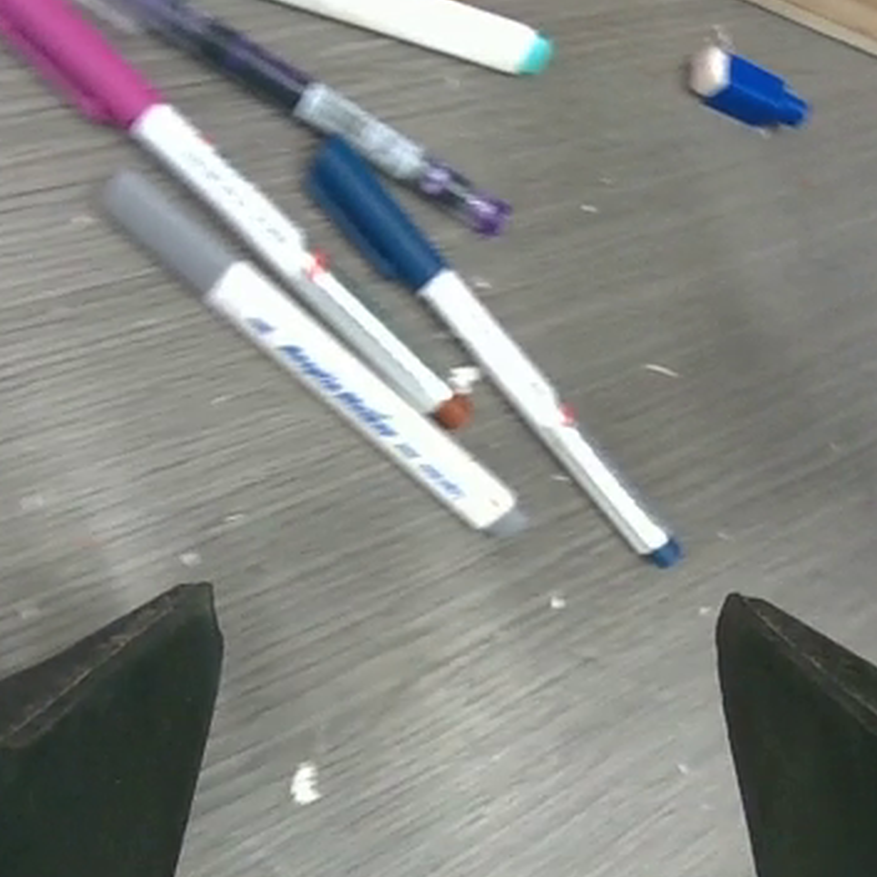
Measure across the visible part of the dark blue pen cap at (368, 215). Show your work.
Physical span ≈ 4.0 cm
Endpoints: (316, 154), (427, 282)
Span in pixels = √((427 - 316)² + (282 - 154)²) = 169 px
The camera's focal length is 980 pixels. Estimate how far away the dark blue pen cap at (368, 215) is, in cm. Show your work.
Depth = focal length · physical span / span in pixels = 980 · 4.0 / 169 = 23.2 cm
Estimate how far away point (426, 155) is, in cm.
24.5
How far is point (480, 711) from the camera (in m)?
0.244
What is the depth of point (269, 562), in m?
0.224
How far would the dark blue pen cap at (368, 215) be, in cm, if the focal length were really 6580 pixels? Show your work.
Depth = focal length · physical span / span in pixels = 6580 · 4.0 / 169 = 155.7 cm
